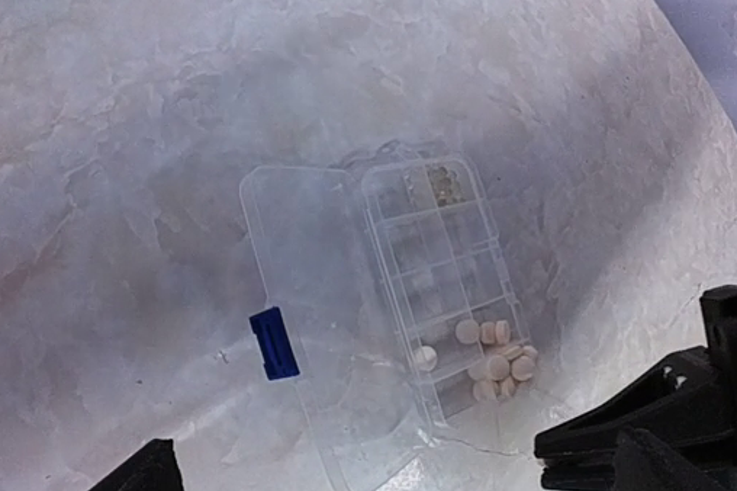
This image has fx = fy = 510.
Suppose scene points in front of the lens get negative z values. Which object's z is the maximum of the two, the blue latch or the pill located at (466, 330)? Format: JSON Answer: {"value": "the blue latch"}
Seen by the camera, which item is not farther left, the pill located at (466, 330) or the blue latch? Format: JSON Answer: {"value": "the pill"}
After exchanging the positions of the pill located at (466, 330) and the blue latch, would the camera see the blue latch as the more distant of the two? Format: JSON Answer: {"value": "yes"}
In a horizontally flipped copy of this photo, which side would the pill located at (466, 330) be on compared with the blue latch, right or left? Format: JSON Answer: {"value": "left"}
